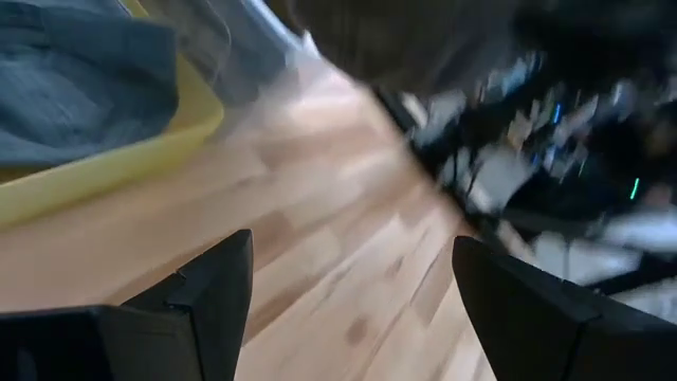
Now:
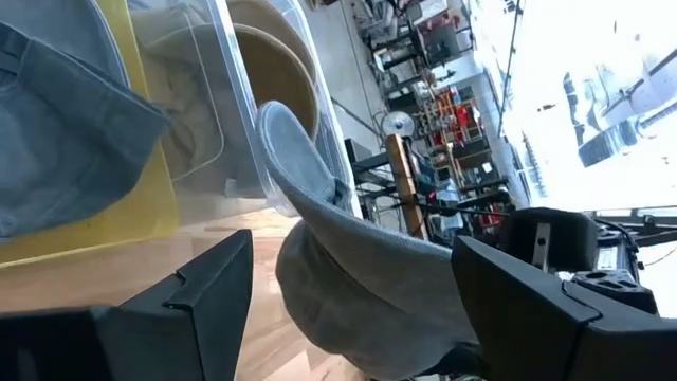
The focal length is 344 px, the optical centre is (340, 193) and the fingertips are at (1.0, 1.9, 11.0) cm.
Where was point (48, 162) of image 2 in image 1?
[106, 105]
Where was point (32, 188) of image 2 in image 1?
[106, 127]
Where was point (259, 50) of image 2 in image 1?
out of view
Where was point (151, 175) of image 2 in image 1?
[188, 84]
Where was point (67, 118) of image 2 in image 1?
[98, 62]
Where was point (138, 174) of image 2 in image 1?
[175, 86]
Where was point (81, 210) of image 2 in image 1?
[149, 133]
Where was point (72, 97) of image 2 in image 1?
[92, 42]
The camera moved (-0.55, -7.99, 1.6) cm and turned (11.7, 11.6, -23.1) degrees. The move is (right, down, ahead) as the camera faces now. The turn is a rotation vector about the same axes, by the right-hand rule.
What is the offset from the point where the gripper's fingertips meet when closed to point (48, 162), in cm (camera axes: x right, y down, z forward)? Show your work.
Same point in image 1: (106, 105)
Lens distortion: small
Corrected for the turn = (106, 105) rotated by (-11.7, -11.6, 23.1) degrees = (57, 61)
Shift in y = 61 - 162 = -101 px
Pixels from centre = 61 - 193 = -132 px
Depth = (focal length * move down - pixels from centre * move ahead) / shift = (344 * (-7.99) - (-132) * 1.6) / (-101) = (-2748.56 - (-211.2)) / (-101) = -2537.36 / (-101) = 25.1 cm
Right of the camera: about -21.7 cm
Down from the camera: about -2.3 cm
Offset = (right, down, depth) - fingertips = (-21.7, -2.3, 25.1) - (1.0, 1.9, 11.0) = (-22.7, -4.2, 14.1) cm
Is that point where the fingertips would close? no
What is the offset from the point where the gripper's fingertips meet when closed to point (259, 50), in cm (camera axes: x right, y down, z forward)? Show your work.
Same point in image 1: out of view, so can't triangulate
Depth by eye: about 28.2 cm
Right of the camera = (x - centre x) * depth / focal length = (259 - 340) * 28.2 / 344 = -6.6 cm
Down from the camera = (y - centre y) * depth / focal length = (50 - 193) * 28.2 / 344 = -11.7 cm
Offset = (right, down, depth) - fingertips = (-6.6, -11.7, 28.2) - (1.0, 1.9, 11.0) = (-7.6, -13.6, 17.2) cm
Is that point where the fingertips would close? no
